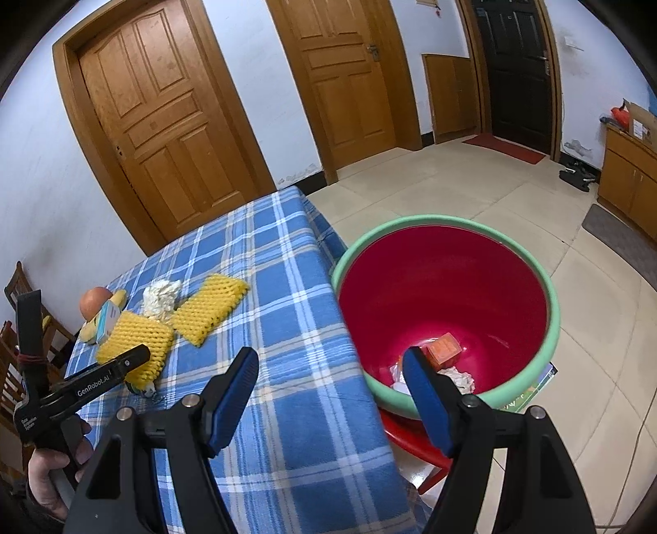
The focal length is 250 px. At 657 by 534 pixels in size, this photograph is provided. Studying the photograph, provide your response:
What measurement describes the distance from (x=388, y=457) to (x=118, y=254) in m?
1.834

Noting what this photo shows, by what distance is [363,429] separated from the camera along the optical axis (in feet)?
0.463

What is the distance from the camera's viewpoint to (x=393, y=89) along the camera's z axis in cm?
159.5

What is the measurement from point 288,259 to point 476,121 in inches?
113.64

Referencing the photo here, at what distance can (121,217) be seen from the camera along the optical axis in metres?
1.130

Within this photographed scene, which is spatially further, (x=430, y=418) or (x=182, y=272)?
(x=182, y=272)

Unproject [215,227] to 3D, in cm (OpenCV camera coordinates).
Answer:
(-19.9, -10.3, 40.5)

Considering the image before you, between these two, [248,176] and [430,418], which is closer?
[430,418]

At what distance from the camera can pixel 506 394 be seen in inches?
5.48

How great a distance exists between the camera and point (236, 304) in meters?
0.252

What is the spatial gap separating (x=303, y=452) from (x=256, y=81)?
5.470 feet

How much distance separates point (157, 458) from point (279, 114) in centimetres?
166.5

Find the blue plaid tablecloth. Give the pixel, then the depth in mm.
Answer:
[287, 328], 214 mm

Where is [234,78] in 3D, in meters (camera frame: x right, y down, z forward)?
(-0.544, -1.196, 1.009)

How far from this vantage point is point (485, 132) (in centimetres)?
199.6

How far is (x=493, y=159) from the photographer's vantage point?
5.029ft

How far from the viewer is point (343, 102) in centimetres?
158.6

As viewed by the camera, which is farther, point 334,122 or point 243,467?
point 334,122
